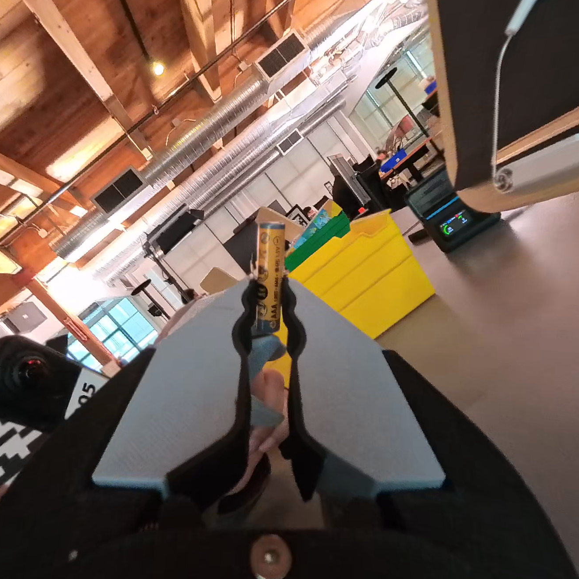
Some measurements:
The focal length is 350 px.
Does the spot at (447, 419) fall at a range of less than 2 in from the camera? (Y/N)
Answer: N
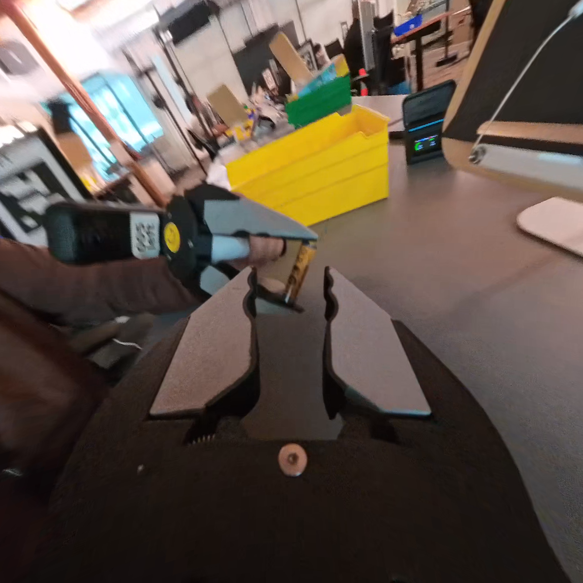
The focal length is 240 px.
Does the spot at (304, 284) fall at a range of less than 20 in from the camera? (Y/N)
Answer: Y
